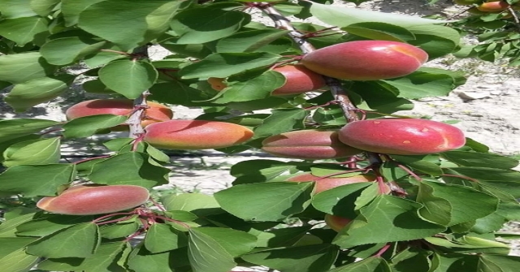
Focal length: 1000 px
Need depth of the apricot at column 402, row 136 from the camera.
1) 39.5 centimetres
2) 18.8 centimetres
1
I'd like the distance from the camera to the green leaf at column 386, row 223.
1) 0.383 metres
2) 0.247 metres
1
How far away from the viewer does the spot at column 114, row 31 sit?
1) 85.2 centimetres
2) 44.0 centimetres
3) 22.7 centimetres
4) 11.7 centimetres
2
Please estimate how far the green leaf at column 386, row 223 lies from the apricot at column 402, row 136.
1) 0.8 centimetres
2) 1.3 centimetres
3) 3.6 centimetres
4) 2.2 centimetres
3
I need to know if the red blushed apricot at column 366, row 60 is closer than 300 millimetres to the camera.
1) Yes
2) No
2
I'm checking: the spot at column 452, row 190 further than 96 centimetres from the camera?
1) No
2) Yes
1
